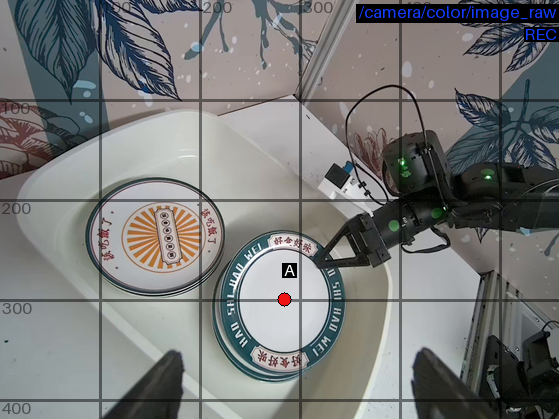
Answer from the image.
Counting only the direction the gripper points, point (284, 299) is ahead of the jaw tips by 245 millimeters.
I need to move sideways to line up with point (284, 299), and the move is 14 millimeters left.
